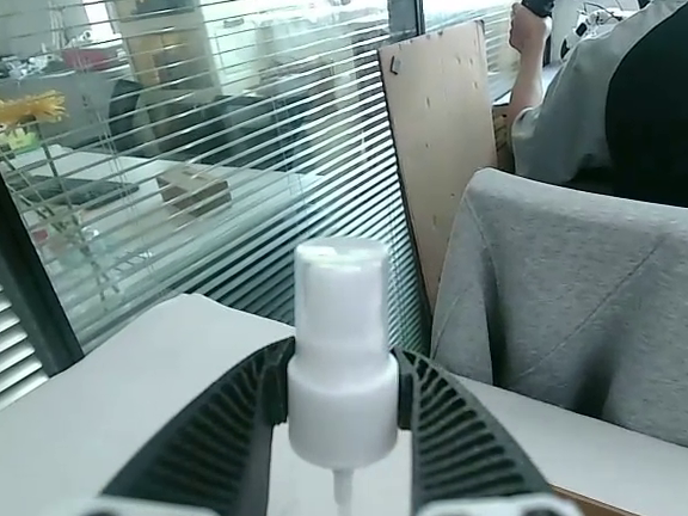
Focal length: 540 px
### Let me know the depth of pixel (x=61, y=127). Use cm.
Roughly 64.0 centimetres

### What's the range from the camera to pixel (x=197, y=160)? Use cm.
Roughly 79.8 centimetres

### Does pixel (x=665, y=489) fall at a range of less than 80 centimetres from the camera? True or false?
True

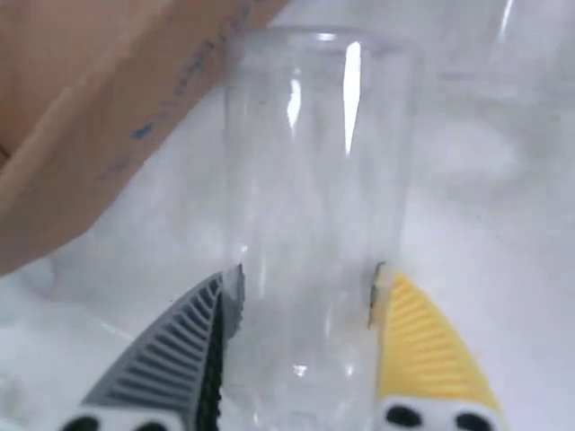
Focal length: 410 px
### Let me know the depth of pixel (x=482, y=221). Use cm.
Roughly 11.2 centimetres

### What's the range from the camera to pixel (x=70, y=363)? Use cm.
Roughly 14.0 centimetres

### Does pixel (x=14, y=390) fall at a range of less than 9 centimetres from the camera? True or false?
False

